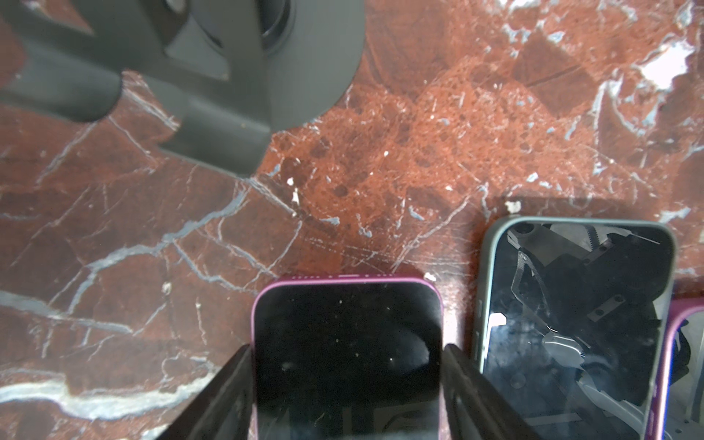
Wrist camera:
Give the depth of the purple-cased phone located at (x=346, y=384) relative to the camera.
Estimated at 8.9 cm.
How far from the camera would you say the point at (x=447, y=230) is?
Estimated at 9.7 cm.
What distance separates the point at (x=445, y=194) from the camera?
Somewhere near 9.6 cm.
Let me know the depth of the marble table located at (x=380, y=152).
It's 9.3 cm away.
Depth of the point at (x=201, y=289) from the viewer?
9.5 cm, roughly.
